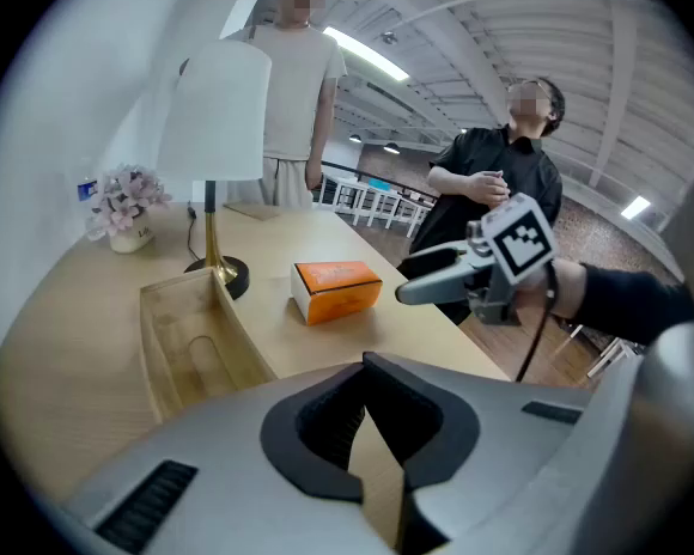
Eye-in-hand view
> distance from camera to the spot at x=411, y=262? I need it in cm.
28.3 cm
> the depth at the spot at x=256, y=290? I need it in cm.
33.6 cm
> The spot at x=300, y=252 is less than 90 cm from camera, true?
Yes
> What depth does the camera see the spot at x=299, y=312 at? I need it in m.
0.320 m
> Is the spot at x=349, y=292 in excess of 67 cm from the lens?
No
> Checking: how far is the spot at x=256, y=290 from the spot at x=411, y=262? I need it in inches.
11.4 in
